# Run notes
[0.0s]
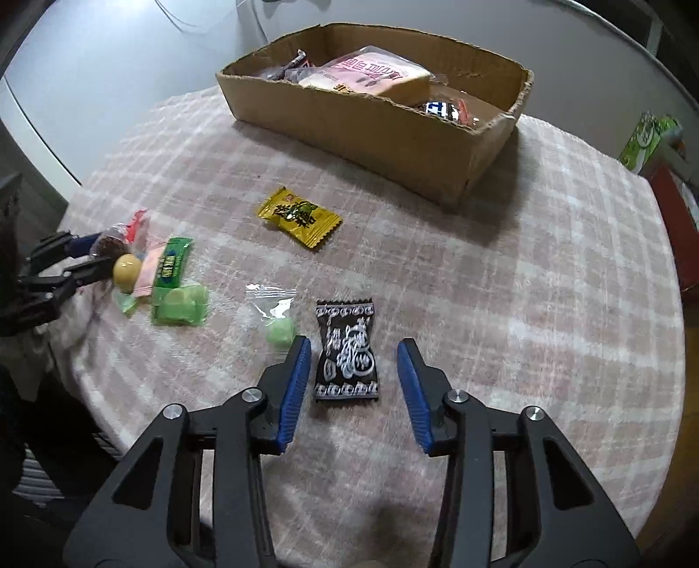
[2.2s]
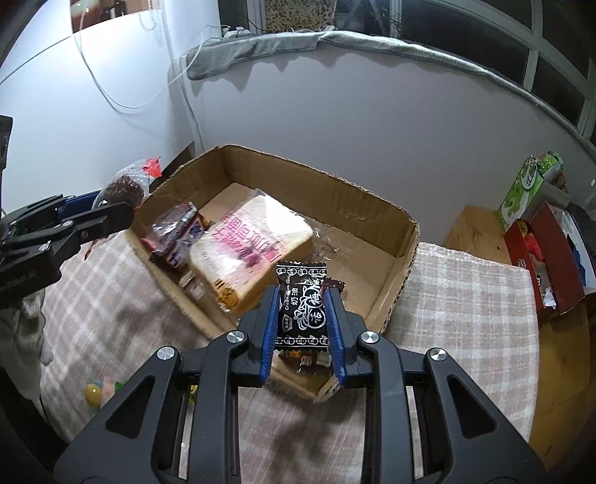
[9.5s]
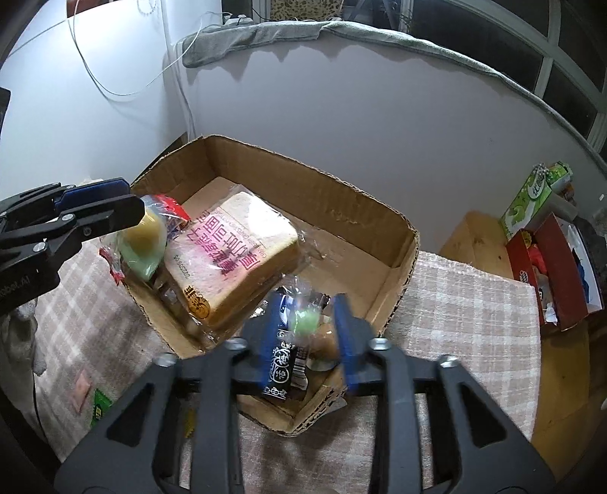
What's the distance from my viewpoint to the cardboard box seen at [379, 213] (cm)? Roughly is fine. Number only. 18
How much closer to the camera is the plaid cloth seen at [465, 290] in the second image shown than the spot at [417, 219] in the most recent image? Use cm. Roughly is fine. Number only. 51
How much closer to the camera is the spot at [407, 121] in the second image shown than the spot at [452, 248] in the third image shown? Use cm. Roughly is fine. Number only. 19
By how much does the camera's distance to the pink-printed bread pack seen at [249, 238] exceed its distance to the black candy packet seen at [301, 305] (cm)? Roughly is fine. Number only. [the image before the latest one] 9
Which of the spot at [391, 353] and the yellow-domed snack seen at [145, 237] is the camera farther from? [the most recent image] yellow-domed snack seen at [145, 237]
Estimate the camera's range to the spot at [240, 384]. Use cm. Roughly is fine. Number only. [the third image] 6
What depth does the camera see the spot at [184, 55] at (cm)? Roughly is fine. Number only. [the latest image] 43
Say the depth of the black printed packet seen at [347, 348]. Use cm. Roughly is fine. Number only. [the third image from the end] 12
